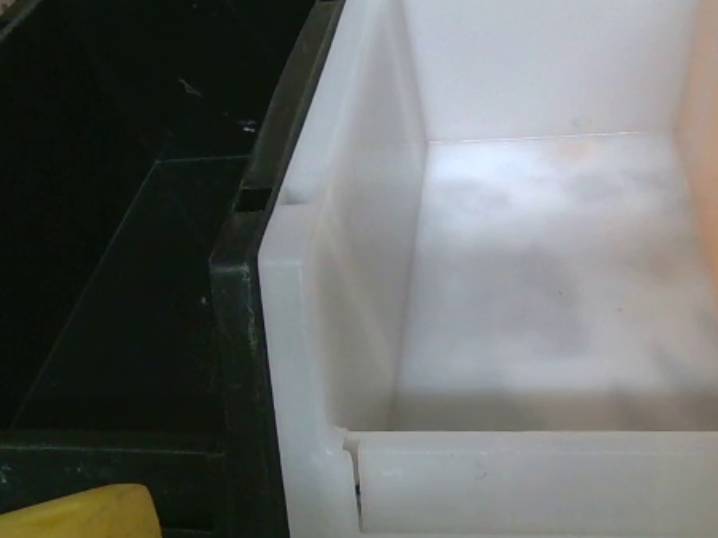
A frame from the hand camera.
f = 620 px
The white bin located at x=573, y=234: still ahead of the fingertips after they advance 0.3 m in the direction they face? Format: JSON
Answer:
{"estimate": false}
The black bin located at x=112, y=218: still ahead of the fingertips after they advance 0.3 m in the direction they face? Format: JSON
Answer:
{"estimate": false}
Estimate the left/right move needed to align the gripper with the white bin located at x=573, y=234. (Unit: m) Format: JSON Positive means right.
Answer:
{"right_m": 0.041}
